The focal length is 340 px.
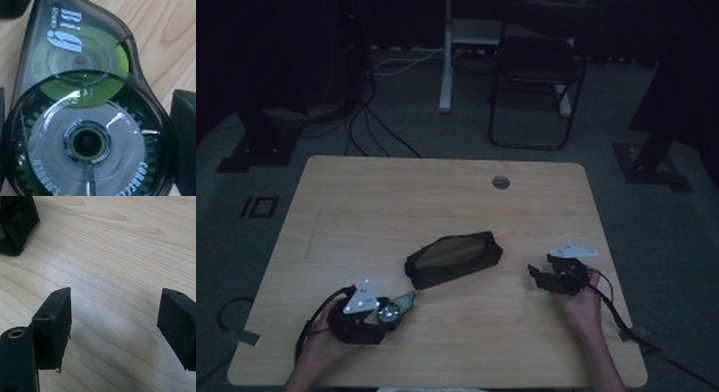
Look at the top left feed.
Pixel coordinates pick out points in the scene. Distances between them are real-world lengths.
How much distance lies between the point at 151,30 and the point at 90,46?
0.06 m

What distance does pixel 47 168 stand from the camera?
9.0 centimetres

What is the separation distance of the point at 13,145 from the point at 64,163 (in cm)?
1.5

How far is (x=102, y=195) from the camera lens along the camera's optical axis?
8.9cm

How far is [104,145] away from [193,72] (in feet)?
0.27

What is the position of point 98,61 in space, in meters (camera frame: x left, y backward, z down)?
(0.000, -0.112, -0.012)

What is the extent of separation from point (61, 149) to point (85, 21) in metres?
0.05

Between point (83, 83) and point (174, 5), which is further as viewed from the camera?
point (174, 5)

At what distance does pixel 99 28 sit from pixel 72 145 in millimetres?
46

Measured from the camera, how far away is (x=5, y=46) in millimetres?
153

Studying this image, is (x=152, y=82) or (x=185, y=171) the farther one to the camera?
(x=152, y=82)

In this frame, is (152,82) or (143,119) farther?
(152,82)

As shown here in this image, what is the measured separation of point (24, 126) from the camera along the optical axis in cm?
9.3

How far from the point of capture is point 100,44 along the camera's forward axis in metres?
0.12

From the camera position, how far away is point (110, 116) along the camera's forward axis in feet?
0.31

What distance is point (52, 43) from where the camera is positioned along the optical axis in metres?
0.11

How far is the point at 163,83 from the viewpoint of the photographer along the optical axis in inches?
6.08

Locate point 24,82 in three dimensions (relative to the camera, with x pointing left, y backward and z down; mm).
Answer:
(24, -107, -5)

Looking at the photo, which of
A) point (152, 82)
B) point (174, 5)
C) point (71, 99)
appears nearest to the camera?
point (71, 99)

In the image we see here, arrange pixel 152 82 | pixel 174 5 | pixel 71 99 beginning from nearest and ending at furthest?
pixel 71 99, pixel 152 82, pixel 174 5

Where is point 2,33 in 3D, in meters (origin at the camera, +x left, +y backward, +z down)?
(0.045, -0.157, -0.030)

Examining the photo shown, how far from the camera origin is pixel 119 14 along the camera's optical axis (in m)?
0.17
